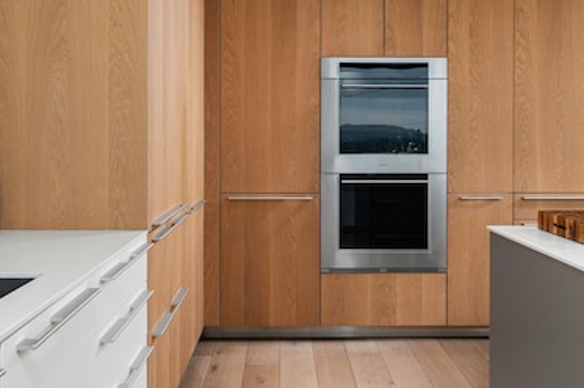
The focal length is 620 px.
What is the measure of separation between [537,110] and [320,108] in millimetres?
1355

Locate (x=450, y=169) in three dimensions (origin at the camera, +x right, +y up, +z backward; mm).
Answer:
(986, 156, -3889)

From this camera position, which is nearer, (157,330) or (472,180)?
(157,330)

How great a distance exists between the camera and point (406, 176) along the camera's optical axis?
3.89m

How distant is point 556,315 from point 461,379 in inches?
63.8

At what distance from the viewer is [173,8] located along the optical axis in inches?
103

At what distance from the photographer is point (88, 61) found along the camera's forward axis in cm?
212

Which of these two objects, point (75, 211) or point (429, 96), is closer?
point (75, 211)

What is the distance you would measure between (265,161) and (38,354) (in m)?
2.64

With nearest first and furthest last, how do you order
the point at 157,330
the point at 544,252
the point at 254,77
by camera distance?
the point at 544,252, the point at 157,330, the point at 254,77

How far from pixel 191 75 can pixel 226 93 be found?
0.60 meters

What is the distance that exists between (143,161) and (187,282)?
1086 millimetres

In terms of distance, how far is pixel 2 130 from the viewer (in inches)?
84.0

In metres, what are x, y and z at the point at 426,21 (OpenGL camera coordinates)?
(0.84, 1.08, -3.80)

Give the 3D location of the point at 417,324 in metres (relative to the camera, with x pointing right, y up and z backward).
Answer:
(0.78, -0.81, -3.98)

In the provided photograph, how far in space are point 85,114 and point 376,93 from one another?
215 centimetres

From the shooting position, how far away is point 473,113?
3856mm

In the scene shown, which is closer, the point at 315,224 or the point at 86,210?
the point at 86,210

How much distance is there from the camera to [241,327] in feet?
13.0

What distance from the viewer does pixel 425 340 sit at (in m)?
4.02

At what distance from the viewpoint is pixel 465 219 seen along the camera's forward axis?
393 cm

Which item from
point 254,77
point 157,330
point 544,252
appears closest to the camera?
point 544,252

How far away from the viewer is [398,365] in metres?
3.59
